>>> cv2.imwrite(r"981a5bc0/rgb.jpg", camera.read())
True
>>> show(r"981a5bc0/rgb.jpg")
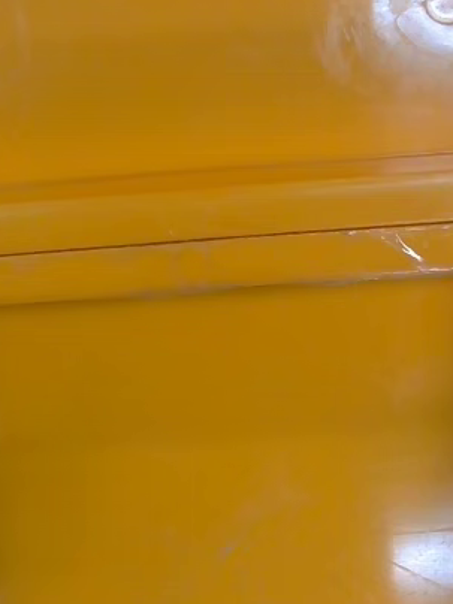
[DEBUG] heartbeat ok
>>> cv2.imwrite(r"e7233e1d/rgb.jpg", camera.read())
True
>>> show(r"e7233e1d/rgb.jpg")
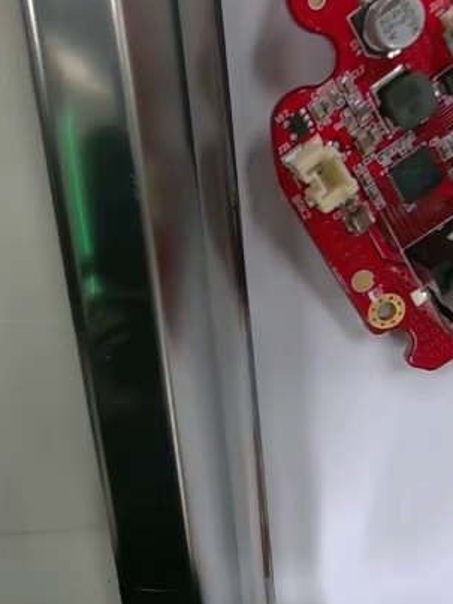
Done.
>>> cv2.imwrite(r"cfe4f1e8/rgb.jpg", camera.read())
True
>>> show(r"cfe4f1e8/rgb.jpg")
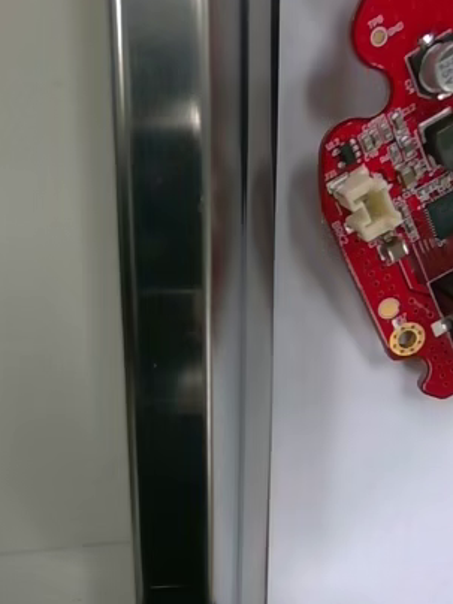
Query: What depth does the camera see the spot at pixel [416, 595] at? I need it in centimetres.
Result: 11.8 cm
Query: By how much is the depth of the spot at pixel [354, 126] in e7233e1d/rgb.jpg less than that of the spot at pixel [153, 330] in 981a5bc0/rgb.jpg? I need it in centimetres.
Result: 16.7 cm
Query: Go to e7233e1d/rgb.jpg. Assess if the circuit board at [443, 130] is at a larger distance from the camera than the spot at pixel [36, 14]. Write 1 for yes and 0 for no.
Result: 1
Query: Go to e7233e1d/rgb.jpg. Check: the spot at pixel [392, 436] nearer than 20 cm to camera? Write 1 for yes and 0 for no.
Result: 1
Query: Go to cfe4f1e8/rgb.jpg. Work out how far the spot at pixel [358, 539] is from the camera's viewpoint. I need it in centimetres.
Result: 11.4 cm
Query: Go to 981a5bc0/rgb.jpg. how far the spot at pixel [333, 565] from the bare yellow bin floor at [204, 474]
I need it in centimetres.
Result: 8.3 cm
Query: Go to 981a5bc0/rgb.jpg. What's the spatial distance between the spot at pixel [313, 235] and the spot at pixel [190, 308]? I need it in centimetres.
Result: 8.2 cm
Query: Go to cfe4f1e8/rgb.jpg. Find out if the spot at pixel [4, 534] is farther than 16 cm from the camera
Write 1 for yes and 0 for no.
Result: 0
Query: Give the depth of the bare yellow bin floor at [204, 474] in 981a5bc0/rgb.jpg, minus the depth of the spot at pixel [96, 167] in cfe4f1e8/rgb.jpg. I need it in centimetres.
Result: 17.2 cm
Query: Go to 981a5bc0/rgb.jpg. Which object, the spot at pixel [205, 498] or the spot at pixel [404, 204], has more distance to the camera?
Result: The spot at pixel [205, 498]
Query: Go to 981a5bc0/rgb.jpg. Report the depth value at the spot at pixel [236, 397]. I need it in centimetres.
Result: 26.2 cm
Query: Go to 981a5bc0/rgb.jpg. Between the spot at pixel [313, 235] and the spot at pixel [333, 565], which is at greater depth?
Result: The spot at pixel [333, 565]
